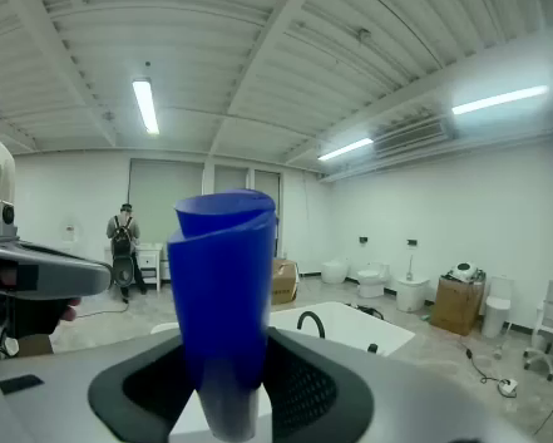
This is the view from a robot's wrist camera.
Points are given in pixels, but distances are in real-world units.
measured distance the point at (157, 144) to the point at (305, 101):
2.87 meters
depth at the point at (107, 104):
1.83 meters
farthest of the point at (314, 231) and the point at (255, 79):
The point at (314, 231)
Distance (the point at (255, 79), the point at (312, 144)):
1.87 meters
